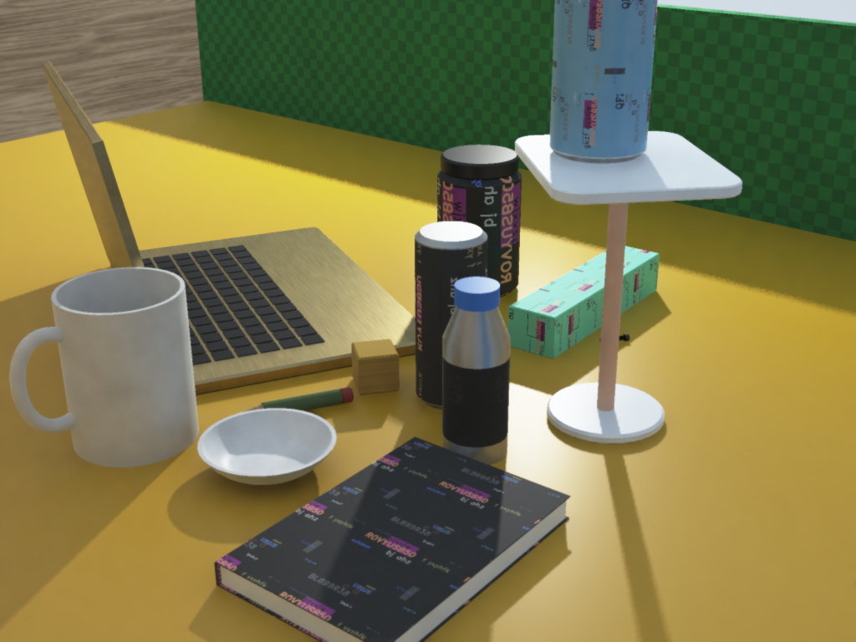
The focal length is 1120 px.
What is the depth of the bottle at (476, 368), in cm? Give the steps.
Physical size ≈ 12.5 cm
Edges: (476, 277), (476, 460)
Size in pixels = 460 − 277 = 183 px
Distance from the camera = focal length × physical size / size in pixels = 1120 × 12.5 / 183 = 76.5 cm
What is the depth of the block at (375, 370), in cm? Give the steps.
Physical size ≈ 4.1 cm
Edges: (373, 340), (378, 392)
Size in pixels = √((378 − 373)² + (392 − 340)²) = 52 px
Distance from the camera = focal length × physical size / size in pixels = 1120 × 4.1 / 52 = 88.3 cm
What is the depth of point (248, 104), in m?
1.785
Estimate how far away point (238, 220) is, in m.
1.265
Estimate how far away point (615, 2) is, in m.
0.697
